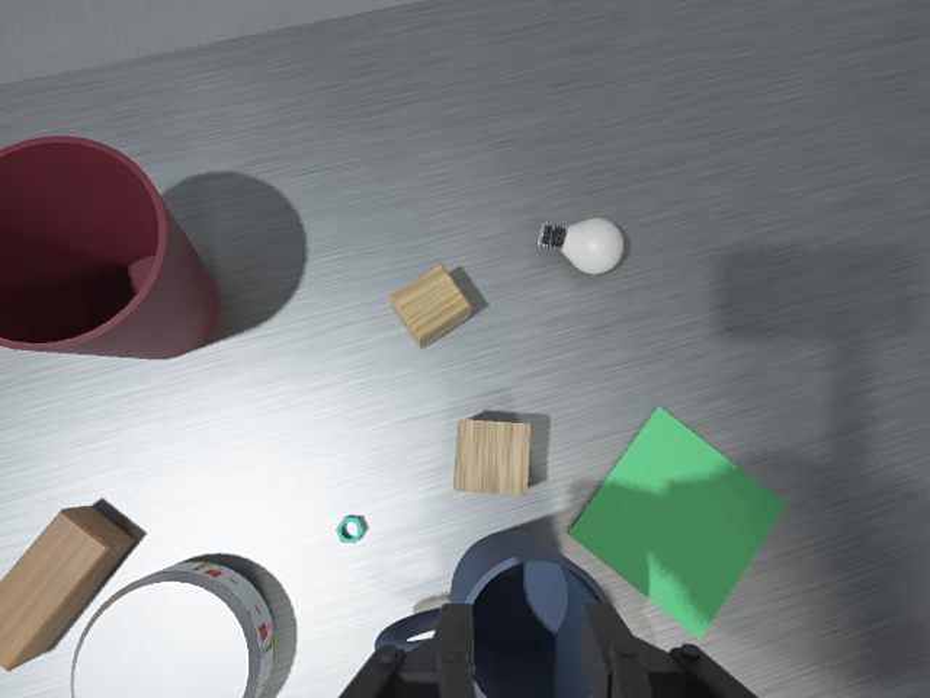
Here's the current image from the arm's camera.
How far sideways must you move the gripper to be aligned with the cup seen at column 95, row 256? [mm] 211 mm left
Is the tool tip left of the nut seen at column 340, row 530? nope
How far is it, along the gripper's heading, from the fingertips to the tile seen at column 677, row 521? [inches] 6.2 in
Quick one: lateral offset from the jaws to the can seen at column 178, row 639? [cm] 14.9 cm left
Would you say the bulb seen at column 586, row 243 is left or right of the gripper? right
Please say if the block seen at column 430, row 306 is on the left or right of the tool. left
